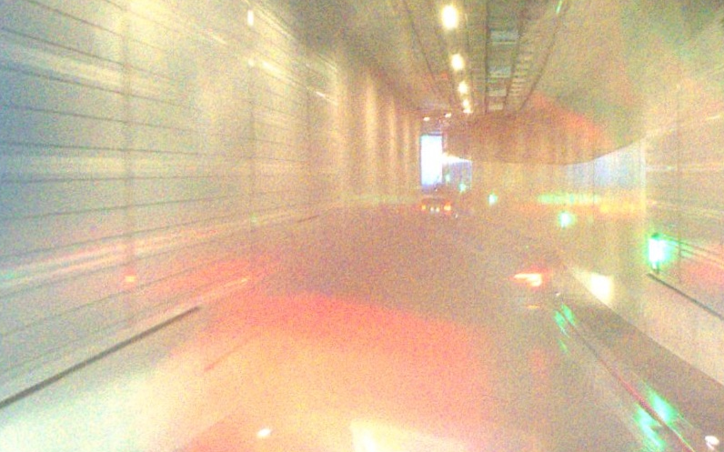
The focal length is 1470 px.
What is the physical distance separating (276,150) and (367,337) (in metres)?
7.30

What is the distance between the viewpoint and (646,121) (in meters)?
23.1

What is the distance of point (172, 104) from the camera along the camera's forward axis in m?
10.7

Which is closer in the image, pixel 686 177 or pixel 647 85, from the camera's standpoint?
pixel 686 177

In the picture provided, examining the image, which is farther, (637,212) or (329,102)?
(637,212)

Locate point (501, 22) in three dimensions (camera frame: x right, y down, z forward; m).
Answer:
(2.29, -3.19, 24.04)

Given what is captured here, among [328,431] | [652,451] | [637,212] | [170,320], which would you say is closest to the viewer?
[170,320]

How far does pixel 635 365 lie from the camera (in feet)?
60.4

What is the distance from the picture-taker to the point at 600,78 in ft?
106

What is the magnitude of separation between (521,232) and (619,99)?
5.83 metres

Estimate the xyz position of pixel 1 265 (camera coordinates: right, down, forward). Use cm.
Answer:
(-163, 17, 691)

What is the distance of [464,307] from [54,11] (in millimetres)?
15684

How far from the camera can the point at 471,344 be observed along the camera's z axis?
2290 centimetres

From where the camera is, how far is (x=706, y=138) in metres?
16.9

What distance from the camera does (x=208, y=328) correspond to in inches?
471

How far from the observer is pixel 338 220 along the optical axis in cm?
2253

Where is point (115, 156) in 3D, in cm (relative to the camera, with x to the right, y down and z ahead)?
(-145, -39, 897)

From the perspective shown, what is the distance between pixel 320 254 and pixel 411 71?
12900mm

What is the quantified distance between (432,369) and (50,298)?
15571 mm

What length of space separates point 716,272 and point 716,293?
0.22 meters

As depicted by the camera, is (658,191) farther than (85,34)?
Yes

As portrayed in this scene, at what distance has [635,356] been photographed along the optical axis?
64.2 feet

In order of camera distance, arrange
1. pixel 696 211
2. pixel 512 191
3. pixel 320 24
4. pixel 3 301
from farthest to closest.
pixel 512 191
pixel 320 24
pixel 696 211
pixel 3 301
